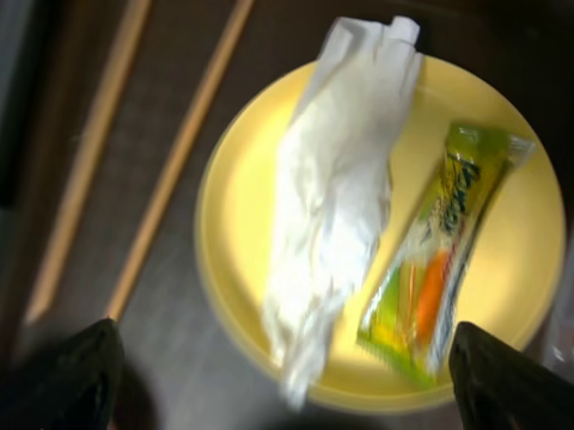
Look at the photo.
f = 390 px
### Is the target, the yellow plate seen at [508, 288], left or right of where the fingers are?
Right

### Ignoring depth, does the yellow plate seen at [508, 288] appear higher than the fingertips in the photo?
Yes

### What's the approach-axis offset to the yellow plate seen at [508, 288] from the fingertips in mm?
98 mm

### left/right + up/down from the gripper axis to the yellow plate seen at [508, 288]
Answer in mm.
Right: 120 mm; down: 50 mm

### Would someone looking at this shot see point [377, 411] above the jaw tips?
No

